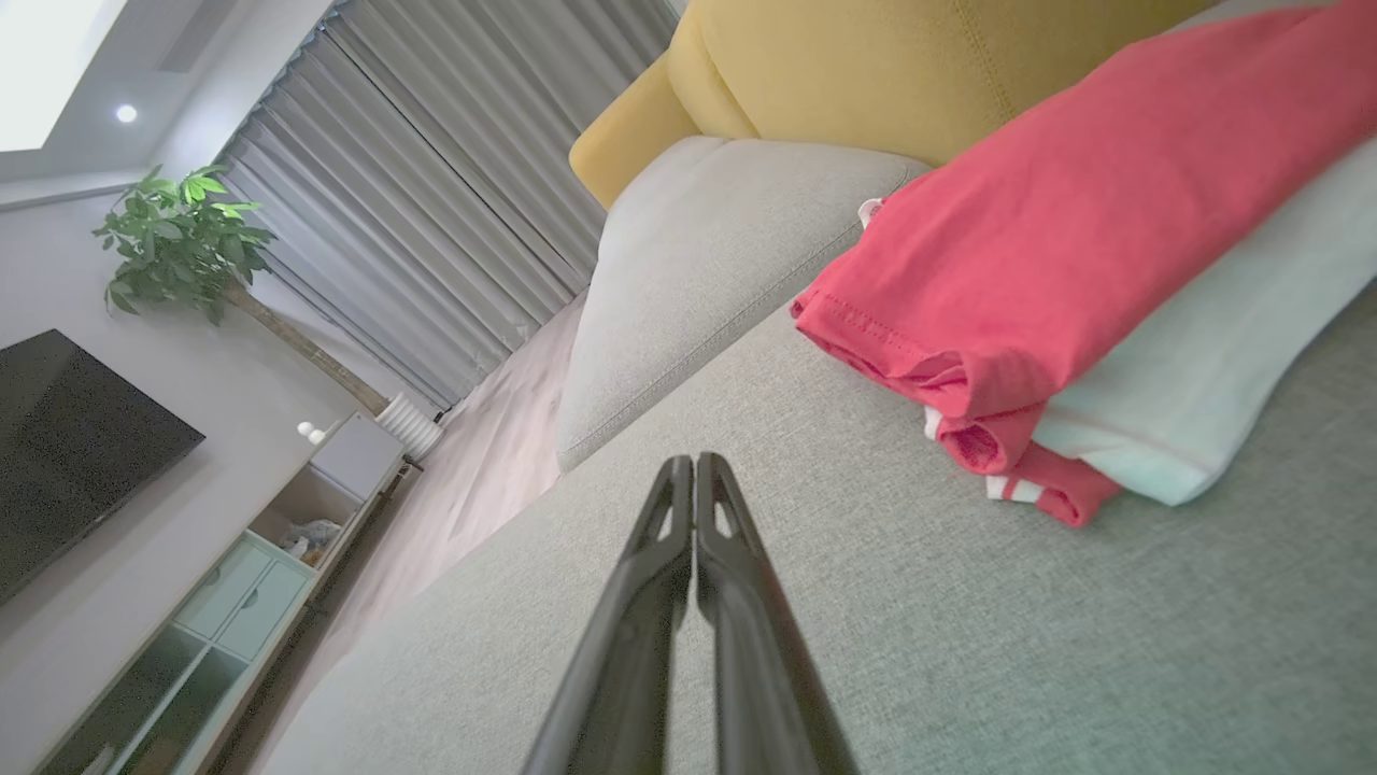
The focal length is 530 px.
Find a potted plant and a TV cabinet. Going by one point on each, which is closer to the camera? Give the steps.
Potted plant: pixel (183, 248), depth ≈ 250.2 cm
TV cabinet: pixel (268, 550), depth ≈ 203.9 cm
Comparison: 203.9 < 250.2
Closer: TV cabinet
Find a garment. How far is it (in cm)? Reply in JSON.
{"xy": [1076, 259], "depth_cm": 15.1}
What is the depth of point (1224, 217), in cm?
13.3
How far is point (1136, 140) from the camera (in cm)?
15.6
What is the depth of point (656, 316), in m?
0.655
